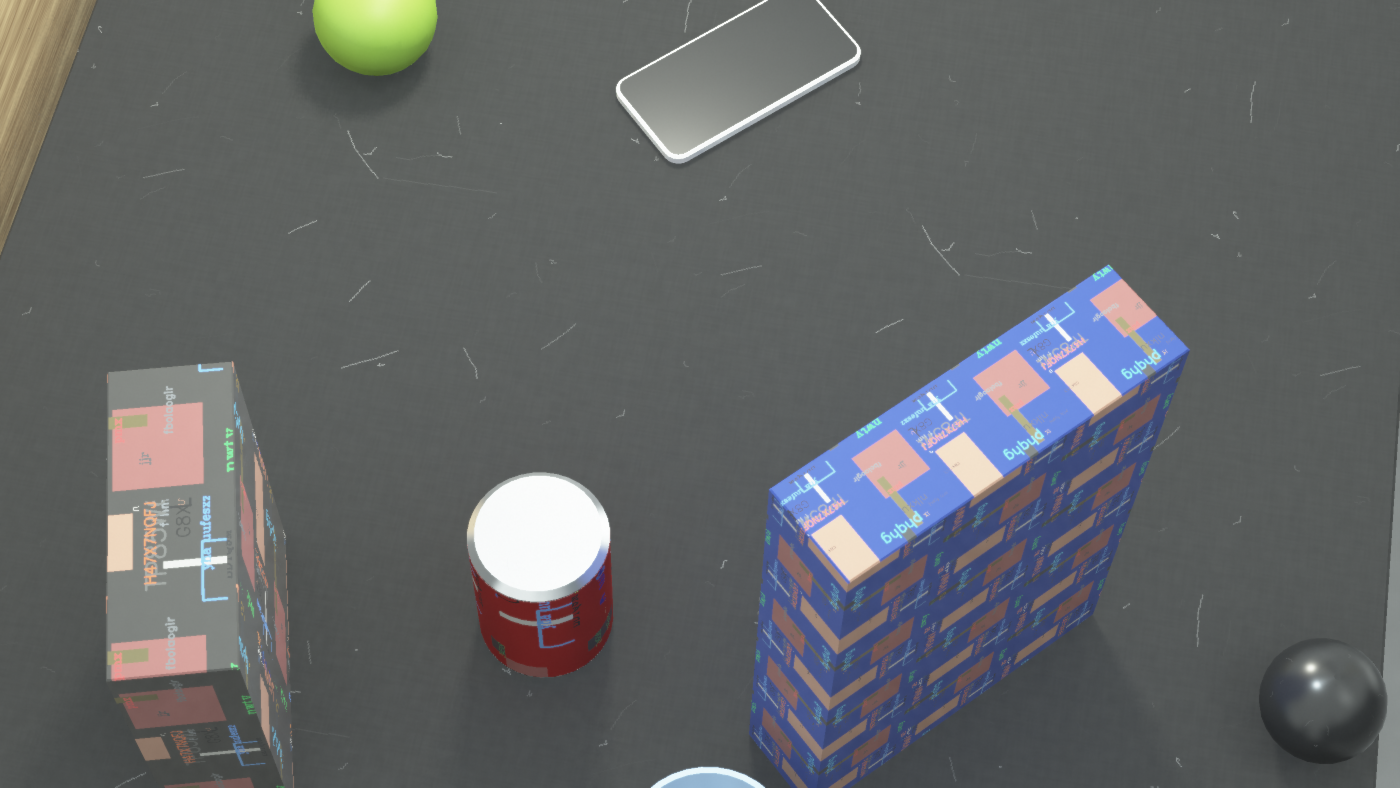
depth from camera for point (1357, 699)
The camera is 1.33 meters from point (1357, 699).
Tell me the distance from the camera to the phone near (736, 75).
1.58 meters from the camera.
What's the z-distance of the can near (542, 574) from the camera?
I'd say 1.30 meters.
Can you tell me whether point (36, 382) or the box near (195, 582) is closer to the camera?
The box near (195, 582) is closer.
